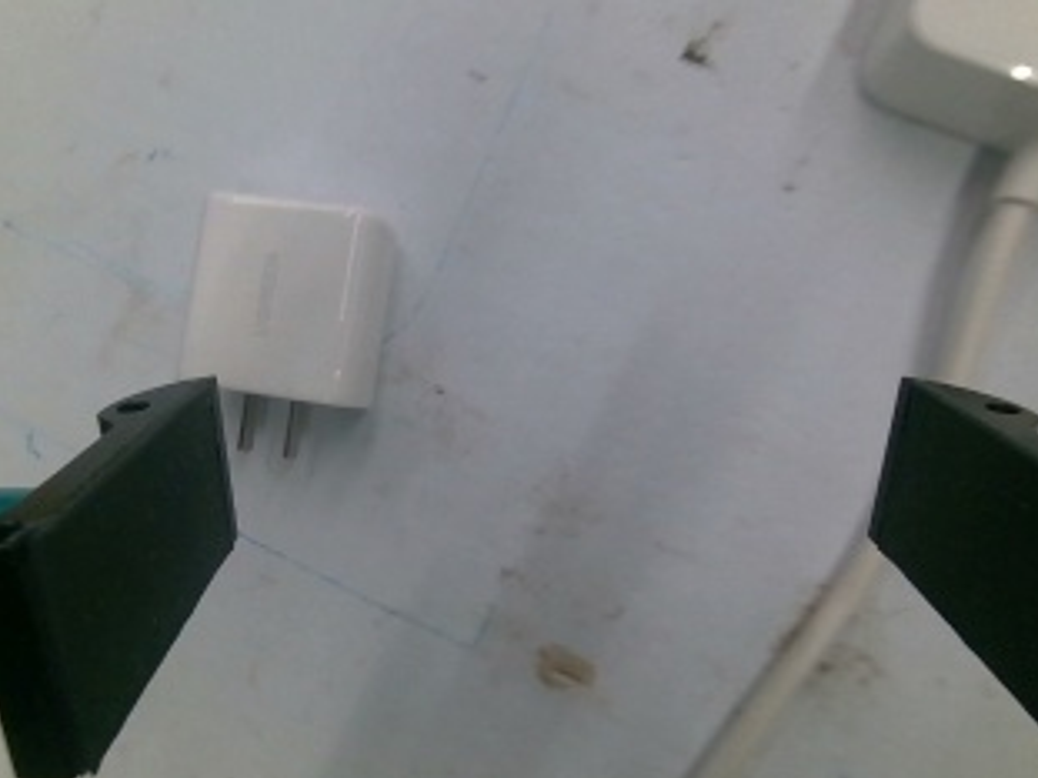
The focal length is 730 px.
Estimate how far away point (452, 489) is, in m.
0.196
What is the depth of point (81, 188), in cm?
21.4
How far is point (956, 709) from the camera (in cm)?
17.7
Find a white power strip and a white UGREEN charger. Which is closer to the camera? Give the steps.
White power strip: pixel (1006, 71), depth ≈ 15.3 cm
White UGREEN charger: pixel (292, 282), depth ≈ 17.7 cm
Depths: 15.3 < 17.7
Closer to the camera: white power strip
